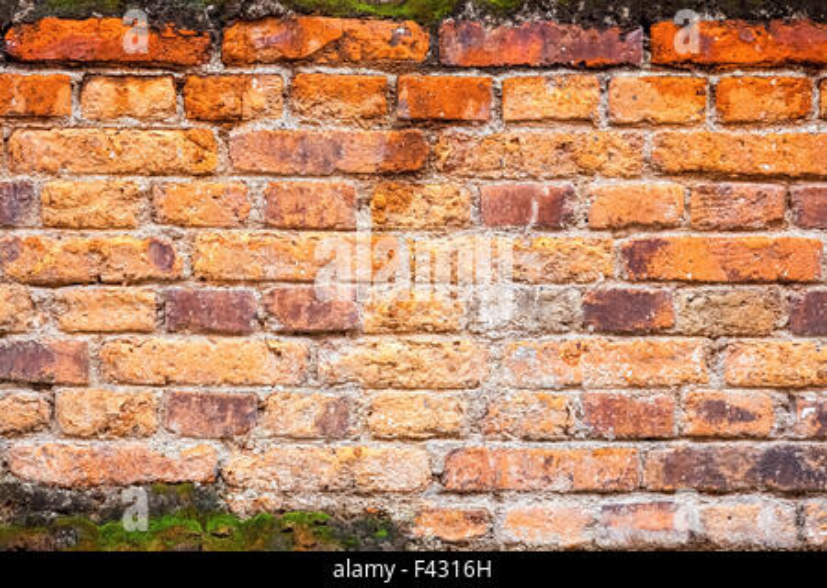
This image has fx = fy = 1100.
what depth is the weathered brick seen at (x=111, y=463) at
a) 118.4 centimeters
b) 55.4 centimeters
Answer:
a
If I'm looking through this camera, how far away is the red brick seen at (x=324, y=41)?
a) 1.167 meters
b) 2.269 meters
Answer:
a
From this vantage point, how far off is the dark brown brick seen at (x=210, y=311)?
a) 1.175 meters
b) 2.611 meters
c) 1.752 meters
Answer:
a
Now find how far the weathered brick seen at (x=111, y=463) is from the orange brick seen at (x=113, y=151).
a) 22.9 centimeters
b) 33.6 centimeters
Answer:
b
